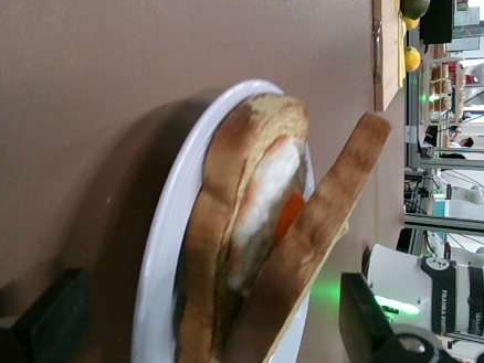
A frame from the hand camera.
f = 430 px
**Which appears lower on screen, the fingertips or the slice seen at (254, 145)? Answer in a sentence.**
The fingertips are lower in the camera image.

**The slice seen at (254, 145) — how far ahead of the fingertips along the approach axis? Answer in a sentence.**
Looking down the gripper's axis, the fingertips are behind the slice seen at (254, 145) by 3.9 cm.

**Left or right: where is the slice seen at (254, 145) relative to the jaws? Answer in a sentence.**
Relative to the end effector, the slice seen at (254, 145) falls on the right.

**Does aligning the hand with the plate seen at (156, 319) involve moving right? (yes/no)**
no

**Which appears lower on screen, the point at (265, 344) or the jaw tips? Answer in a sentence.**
The point at (265, 344) is lower in the image.

